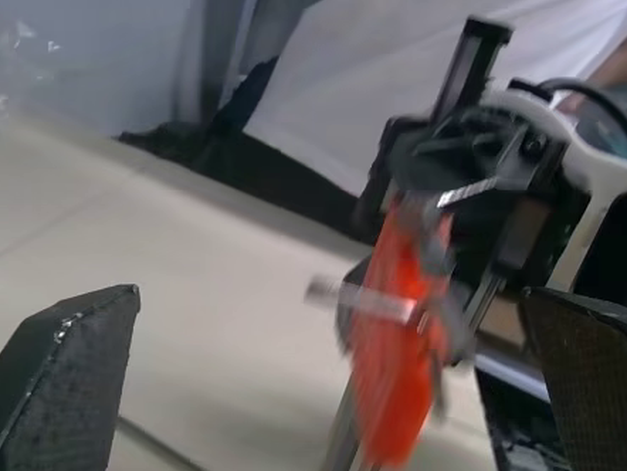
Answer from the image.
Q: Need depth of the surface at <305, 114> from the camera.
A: 0.640 metres.
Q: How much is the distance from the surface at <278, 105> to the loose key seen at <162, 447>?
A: 0.450 metres.
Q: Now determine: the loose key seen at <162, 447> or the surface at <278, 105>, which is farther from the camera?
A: The surface at <278, 105>.
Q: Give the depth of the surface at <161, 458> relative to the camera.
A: 0.283 metres.
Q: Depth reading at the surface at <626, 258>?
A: 0.150 metres.
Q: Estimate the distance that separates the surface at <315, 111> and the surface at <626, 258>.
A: 0.515 metres.
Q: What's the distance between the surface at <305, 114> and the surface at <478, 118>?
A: 0.499 metres.
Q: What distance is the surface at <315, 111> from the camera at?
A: 0.637 metres.
